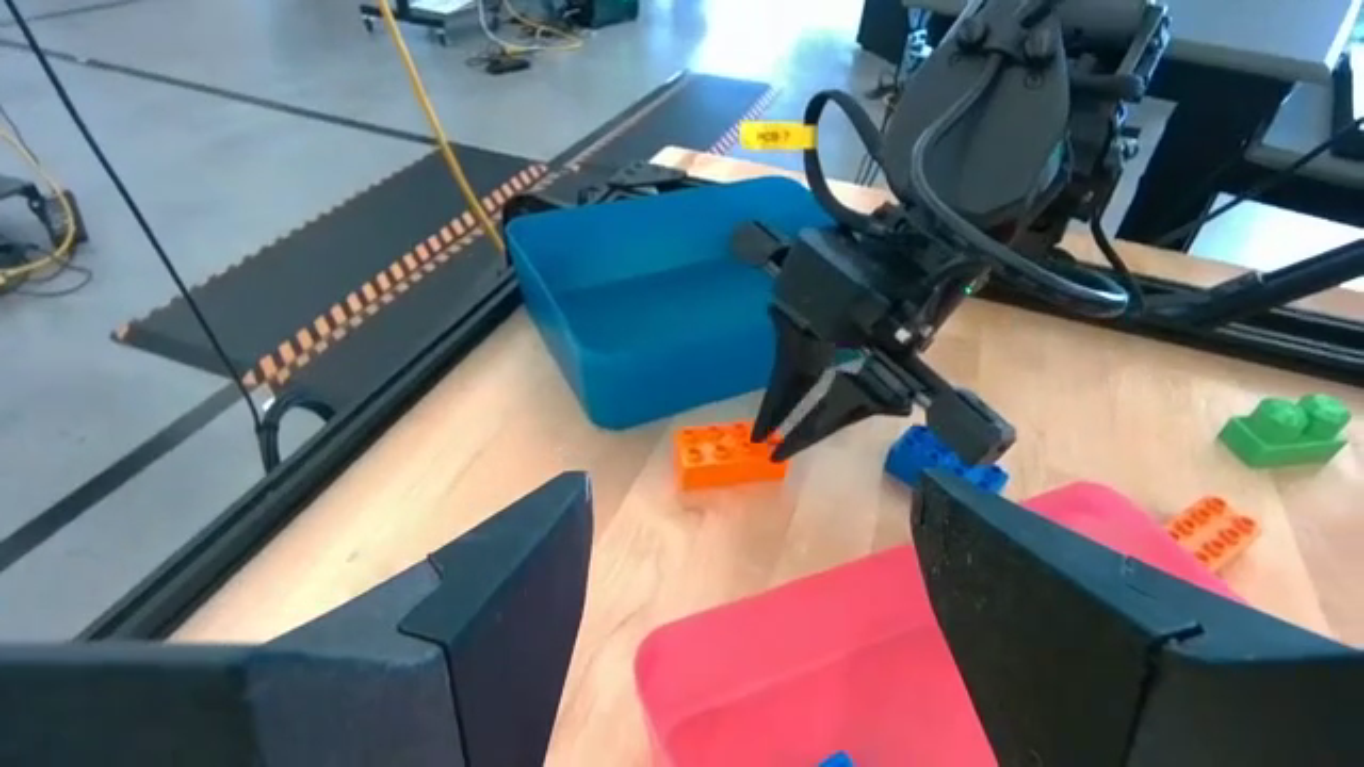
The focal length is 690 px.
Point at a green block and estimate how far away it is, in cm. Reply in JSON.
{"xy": [1290, 435], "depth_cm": 43.7}
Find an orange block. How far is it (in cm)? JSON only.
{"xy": [721, 459], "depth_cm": 40.3}
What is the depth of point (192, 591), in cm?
32.5
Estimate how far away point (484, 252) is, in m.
2.212
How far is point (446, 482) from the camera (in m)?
0.400
